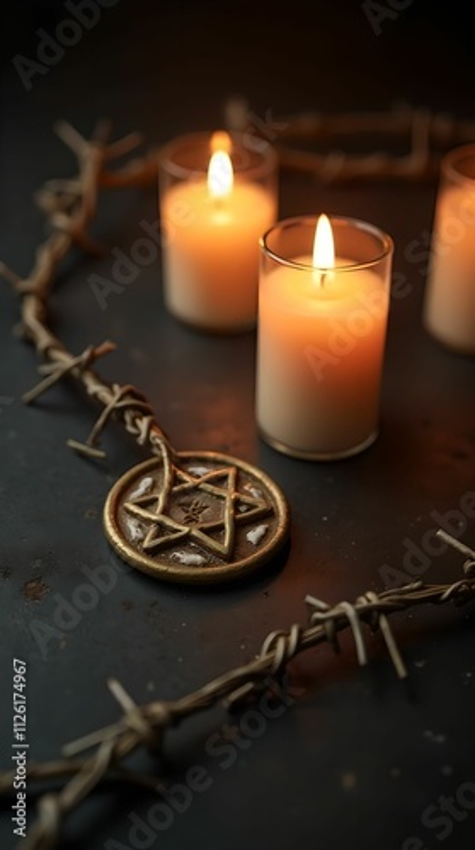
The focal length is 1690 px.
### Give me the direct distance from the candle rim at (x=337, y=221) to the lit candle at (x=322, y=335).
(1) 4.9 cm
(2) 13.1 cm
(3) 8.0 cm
(1)

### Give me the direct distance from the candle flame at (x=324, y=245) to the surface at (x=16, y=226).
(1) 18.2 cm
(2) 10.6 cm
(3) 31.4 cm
(1)

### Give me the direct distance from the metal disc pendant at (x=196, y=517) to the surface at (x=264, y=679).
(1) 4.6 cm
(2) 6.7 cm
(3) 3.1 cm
(2)

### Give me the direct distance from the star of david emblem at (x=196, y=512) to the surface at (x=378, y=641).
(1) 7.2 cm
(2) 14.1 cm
(1)

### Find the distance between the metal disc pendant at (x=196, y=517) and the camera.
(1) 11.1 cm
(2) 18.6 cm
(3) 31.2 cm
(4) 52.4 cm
(4)

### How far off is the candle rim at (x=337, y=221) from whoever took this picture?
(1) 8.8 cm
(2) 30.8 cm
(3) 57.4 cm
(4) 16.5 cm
(3)

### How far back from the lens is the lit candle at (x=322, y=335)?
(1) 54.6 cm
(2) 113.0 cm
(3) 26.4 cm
(1)

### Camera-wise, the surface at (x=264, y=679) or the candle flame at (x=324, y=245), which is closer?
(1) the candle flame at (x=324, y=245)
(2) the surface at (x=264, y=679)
(2)

